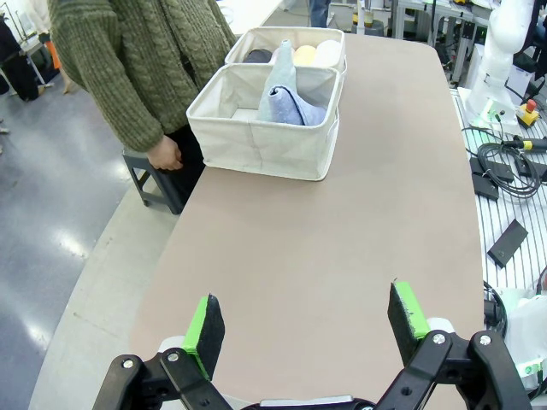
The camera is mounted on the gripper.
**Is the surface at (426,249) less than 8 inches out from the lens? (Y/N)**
N

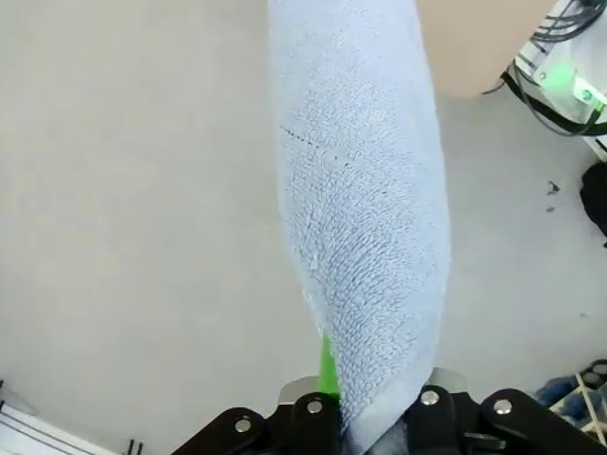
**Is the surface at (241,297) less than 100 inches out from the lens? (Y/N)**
Y

